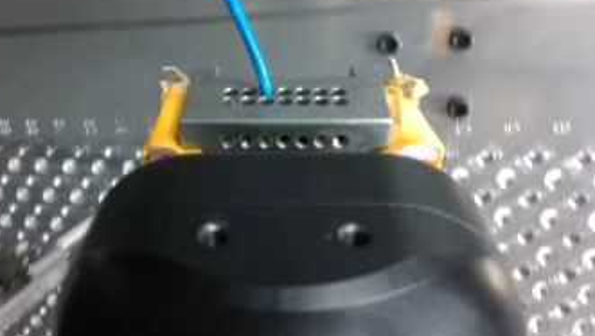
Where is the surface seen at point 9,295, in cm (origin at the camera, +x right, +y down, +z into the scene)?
(-20.2, 9.0, 37.0)

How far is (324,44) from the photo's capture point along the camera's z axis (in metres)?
0.253

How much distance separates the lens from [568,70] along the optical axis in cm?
23.4

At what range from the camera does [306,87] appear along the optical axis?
5.11 inches

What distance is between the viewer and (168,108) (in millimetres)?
130

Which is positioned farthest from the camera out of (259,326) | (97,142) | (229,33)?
(97,142)

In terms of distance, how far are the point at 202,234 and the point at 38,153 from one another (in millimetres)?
279

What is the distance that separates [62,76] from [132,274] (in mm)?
253

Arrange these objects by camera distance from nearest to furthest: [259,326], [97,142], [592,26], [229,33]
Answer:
1. [259,326]
2. [592,26]
3. [229,33]
4. [97,142]

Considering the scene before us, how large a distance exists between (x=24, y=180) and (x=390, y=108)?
281 millimetres

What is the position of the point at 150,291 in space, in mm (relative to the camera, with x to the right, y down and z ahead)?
(-20, 17, 72)

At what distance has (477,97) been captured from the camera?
247mm

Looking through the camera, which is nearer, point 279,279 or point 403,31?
point 279,279

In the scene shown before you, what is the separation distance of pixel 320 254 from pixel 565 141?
0.206 meters

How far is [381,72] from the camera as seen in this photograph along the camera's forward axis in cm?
25.2

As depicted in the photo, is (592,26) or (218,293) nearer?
(218,293)

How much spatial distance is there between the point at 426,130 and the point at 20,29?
0.822ft

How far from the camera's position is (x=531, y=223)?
0.263m

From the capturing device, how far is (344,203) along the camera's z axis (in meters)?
0.083

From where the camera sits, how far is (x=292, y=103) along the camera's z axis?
0.408ft

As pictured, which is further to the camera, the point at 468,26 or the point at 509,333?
the point at 468,26

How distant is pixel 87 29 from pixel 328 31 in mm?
128

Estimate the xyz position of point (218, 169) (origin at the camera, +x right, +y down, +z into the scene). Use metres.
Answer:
(-0.013, 0.000, 0.090)
